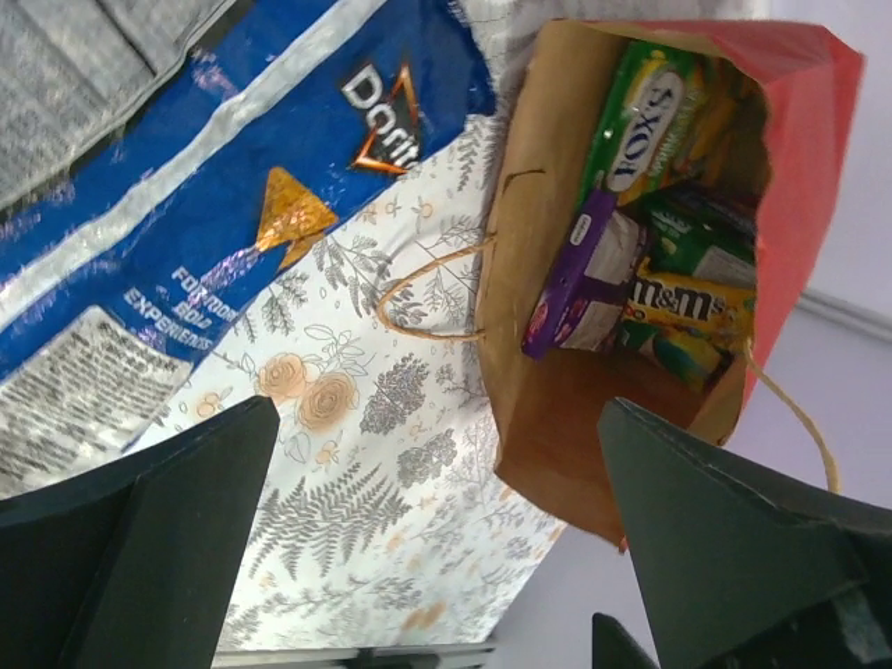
> If the image is rotated 180 degrees, which side of the purple pack at pixel (577, 279) does the loop handle at pixel (390, 293) end up on: left or right?
right
> If I nudge the purple pack at pixel (577, 279) horizontally to increase its separation from the gripper, does it move left or right?
right
